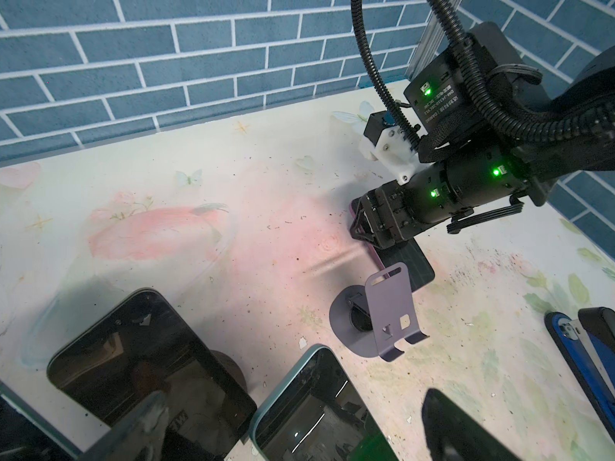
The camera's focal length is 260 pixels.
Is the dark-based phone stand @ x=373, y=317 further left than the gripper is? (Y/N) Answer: N
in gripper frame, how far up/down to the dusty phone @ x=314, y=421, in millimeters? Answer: The TCP, moving up or down in the tool frame to center on the dusty phone @ x=314, y=421, needs to go 82 millimeters down.
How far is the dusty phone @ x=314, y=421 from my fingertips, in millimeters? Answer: The distance from the fingertips to the dusty phone @ x=314, y=421 is 94 millimeters.
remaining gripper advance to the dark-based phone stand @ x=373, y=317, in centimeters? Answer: Only counting the approach direction, the dark-based phone stand @ x=373, y=317 is forward of the fingertip plane by 14.3 centimeters.
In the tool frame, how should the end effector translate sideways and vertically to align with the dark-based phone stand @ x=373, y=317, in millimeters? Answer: The sideways and vertical offset from the gripper's axis to the dark-based phone stand @ x=373, y=317 is 84 millimeters to the right and 85 millimeters down.
